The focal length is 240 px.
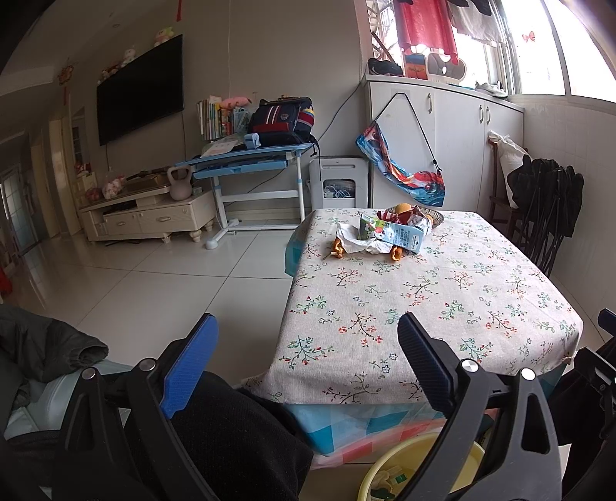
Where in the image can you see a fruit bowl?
(433, 216)

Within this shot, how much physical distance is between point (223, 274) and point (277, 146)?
715 mm

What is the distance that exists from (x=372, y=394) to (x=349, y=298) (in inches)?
5.56

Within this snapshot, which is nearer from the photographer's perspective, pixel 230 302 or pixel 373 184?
pixel 230 302

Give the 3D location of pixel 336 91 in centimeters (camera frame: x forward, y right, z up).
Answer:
(131.9, 20.4, 106.1)

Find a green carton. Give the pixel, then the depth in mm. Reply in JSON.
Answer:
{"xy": [368, 226], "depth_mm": 415}

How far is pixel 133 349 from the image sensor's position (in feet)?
2.427

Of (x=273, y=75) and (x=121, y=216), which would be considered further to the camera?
(x=121, y=216)

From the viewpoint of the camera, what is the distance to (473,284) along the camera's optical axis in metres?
0.315

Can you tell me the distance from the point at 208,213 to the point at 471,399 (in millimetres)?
1742

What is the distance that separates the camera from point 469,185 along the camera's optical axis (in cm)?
127.5

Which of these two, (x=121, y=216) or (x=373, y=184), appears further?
(x=121, y=216)

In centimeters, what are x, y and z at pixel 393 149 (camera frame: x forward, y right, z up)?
(125.6, 51.8, 60.0)

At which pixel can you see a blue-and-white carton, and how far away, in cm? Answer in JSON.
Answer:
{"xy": [402, 233], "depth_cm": 40.9}

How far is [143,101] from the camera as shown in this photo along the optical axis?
4.429 ft

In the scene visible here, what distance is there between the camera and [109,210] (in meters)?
1.605

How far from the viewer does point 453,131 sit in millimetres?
1135

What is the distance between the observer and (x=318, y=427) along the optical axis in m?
0.233

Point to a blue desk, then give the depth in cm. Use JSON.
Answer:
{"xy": [246, 162], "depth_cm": 119.0}

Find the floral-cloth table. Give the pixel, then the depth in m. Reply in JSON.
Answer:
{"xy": [443, 308], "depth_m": 0.283}

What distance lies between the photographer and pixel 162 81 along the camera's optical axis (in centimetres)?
126.5

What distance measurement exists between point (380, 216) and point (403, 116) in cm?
101.4

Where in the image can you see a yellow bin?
(388, 463)
